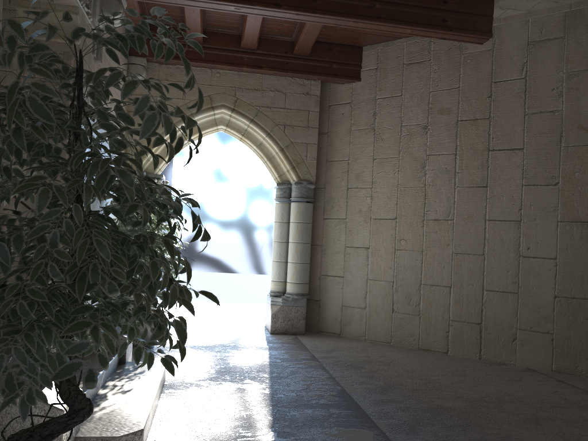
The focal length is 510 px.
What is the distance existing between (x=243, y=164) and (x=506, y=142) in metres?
3.90

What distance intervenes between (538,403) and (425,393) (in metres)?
0.77

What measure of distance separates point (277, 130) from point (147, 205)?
15.0 ft

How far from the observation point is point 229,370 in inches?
158

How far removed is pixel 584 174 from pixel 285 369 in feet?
10.3

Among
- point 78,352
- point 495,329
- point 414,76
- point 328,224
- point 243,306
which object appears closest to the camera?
point 78,352

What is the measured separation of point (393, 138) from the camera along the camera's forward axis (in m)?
5.56

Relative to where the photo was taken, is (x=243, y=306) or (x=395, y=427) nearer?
(x=395, y=427)

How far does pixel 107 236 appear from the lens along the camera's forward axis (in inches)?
46.6

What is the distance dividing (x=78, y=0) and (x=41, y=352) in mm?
2971

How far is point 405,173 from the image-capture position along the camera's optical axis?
5.47 m

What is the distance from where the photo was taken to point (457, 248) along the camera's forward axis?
5.12m

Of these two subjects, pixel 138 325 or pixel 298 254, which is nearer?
pixel 138 325

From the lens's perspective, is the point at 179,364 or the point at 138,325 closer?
the point at 138,325

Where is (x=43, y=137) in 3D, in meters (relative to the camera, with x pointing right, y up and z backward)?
(-0.56, 0.24, -1.15)

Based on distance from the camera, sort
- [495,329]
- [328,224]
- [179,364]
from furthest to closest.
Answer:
[328,224]
[495,329]
[179,364]

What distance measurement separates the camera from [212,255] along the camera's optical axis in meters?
7.53

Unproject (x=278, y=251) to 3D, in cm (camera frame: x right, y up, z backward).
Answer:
(-19, -9, -596)

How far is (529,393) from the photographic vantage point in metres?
3.81

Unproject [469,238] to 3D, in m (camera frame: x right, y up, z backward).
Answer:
(1.75, 0.06, -5.05)

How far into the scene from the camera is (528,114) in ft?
15.7

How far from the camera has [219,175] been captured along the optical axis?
24.7ft

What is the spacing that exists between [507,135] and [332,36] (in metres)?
2.16
